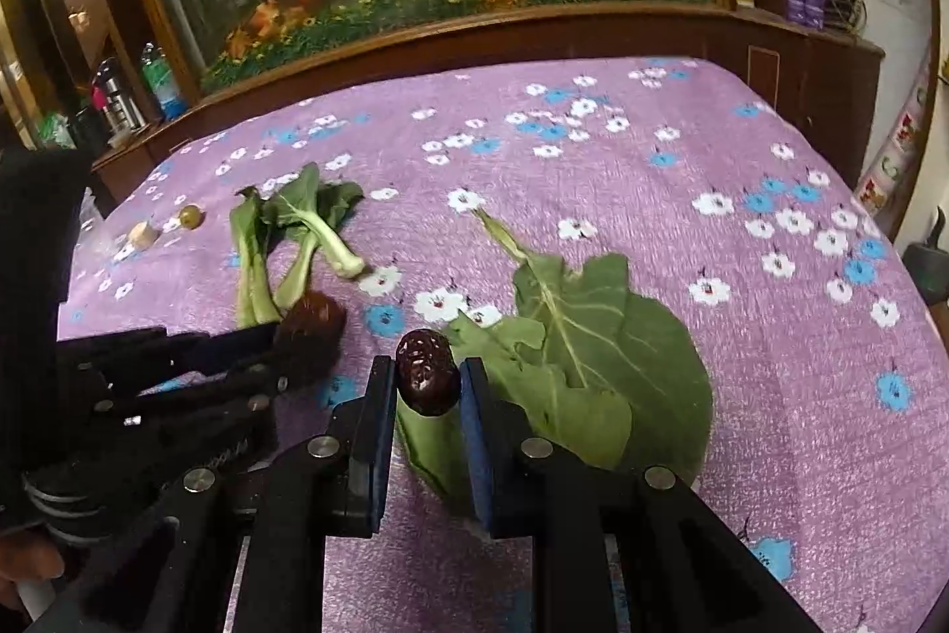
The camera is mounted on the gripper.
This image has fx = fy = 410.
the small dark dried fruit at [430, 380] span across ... 18 mm
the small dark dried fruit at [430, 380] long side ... 27 mm
